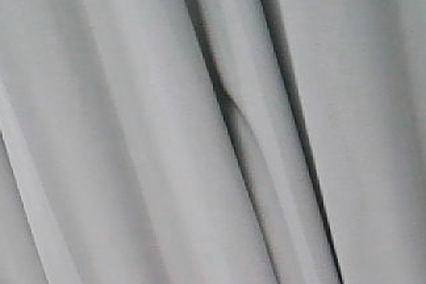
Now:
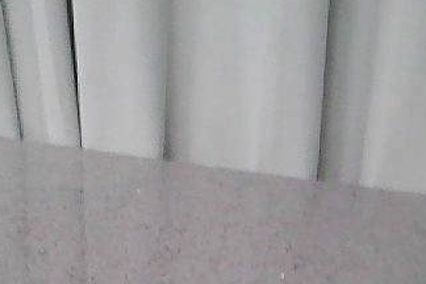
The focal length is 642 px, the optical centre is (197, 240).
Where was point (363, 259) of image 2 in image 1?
out of view
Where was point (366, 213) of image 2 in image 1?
out of view
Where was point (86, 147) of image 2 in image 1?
out of view
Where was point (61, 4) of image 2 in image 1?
[317, 219]
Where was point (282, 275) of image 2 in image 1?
out of view
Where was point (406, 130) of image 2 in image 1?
out of view
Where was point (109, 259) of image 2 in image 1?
out of view
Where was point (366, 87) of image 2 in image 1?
out of view
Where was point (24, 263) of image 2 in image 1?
out of view
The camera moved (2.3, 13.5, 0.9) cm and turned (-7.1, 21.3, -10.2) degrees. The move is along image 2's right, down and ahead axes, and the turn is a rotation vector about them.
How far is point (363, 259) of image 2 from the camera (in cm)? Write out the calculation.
Match in image 1: out of view, so can't triangulate
Estimated depth ≈ 52.4 cm
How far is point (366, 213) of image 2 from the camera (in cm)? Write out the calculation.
Match in image 1: out of view, so can't triangulate
Estimated depth ≈ 60.3 cm
